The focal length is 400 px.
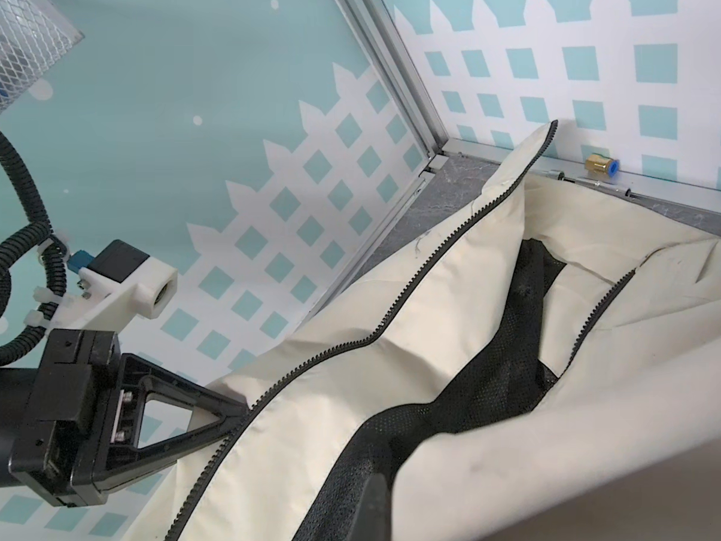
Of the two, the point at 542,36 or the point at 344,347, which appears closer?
the point at 344,347

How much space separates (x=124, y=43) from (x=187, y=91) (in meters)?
0.058

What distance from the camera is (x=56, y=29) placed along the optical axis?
24.6cm

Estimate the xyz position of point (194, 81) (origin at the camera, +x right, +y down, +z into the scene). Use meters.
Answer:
(-0.162, -0.174, 0.418)

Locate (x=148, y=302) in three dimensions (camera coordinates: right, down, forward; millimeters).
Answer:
(-142, 21, 286)

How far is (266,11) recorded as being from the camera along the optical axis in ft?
1.409

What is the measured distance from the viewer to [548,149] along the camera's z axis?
438 mm

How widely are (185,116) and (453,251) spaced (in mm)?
300

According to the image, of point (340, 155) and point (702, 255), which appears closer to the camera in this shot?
point (702, 255)

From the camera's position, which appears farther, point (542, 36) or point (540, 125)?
point (540, 125)

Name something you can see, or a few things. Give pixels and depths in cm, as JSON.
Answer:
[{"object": "zipper teeth", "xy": [303, 366], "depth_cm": 28.4}]

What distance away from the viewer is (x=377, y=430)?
24.6 cm

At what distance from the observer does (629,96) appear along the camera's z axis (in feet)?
1.055

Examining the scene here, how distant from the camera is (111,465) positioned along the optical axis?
220mm

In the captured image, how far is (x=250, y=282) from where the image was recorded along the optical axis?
51.7cm

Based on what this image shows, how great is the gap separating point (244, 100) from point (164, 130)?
85 millimetres

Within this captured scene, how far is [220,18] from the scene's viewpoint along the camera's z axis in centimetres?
41.1

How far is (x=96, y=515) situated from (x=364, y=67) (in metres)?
0.604
